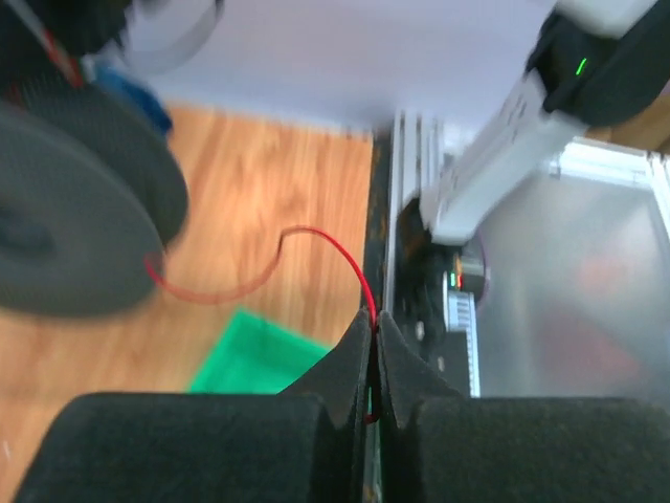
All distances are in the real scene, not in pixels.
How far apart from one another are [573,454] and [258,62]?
790mm

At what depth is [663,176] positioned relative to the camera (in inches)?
32.24

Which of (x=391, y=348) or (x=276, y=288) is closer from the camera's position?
(x=391, y=348)

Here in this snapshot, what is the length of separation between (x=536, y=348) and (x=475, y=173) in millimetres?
313

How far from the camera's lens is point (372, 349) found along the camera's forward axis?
0.106 m

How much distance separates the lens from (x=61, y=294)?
36.0 centimetres

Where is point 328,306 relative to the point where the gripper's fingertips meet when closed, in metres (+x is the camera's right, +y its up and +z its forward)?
(-0.021, -0.054, 0.463)

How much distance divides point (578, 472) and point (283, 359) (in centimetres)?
54.9

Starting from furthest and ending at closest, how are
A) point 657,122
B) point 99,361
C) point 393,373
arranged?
1. point 657,122
2. point 99,361
3. point 393,373

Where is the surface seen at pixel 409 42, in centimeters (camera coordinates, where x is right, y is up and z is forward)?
(11.5, 31.8, 68.2)

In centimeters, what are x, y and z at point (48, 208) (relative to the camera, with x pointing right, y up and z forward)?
(-17.8, 2.7, 29.7)

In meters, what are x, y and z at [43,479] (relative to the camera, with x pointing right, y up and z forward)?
(-0.020, -0.015, 0.032)

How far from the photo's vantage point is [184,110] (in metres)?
0.752

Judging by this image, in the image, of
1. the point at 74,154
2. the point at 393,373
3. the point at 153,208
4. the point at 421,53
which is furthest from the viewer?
the point at 421,53

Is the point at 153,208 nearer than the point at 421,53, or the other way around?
the point at 153,208

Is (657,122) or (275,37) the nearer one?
(275,37)

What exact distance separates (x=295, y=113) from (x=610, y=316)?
613 millimetres

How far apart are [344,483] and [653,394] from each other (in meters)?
0.724

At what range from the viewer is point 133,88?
0.722 meters

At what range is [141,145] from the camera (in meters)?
0.327

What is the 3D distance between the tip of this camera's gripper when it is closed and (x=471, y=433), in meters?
0.118

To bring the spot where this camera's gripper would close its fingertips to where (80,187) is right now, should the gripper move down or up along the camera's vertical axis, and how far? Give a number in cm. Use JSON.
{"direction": "up", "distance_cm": 5.9}

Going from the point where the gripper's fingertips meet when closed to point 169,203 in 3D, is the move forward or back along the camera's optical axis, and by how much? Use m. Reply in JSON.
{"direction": "forward", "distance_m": 0.205}

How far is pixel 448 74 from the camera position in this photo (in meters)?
0.723

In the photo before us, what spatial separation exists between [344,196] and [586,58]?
430mm

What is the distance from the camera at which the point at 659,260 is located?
0.718 meters

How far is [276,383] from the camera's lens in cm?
55.5
